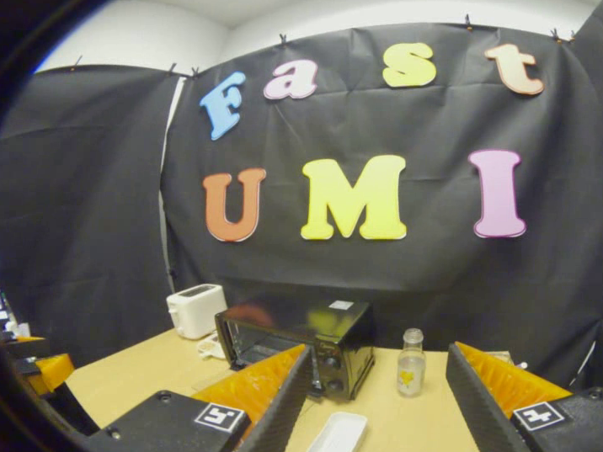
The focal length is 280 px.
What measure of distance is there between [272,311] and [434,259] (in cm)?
48.4

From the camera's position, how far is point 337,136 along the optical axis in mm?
875

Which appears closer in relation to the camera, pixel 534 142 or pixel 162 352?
pixel 534 142

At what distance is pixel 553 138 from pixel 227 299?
1.410 metres

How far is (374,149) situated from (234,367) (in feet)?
2.754

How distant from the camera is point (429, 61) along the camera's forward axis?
0.715 m

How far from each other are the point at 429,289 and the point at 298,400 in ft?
2.385

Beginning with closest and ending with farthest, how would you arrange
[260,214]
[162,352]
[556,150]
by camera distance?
[556,150] < [162,352] < [260,214]

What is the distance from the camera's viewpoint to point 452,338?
2.184 ft

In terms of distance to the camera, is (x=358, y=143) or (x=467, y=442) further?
(x=358, y=143)

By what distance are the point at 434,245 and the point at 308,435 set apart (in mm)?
655

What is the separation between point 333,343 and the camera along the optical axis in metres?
0.450

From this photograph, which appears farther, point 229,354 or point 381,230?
point 381,230

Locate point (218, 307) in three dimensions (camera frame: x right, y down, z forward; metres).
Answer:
(-0.327, 0.332, 0.944)

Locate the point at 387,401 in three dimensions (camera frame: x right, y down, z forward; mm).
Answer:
(156, 424, 436)

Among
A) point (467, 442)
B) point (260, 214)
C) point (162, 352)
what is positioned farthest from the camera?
point (260, 214)

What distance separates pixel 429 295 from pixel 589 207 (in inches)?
24.44

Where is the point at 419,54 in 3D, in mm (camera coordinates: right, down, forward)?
(364, -730, 728)

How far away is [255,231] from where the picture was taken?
3.365ft

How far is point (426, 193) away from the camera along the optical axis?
73.2 centimetres

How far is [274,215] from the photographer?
981mm

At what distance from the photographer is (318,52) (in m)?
0.907

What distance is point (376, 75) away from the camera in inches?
31.79
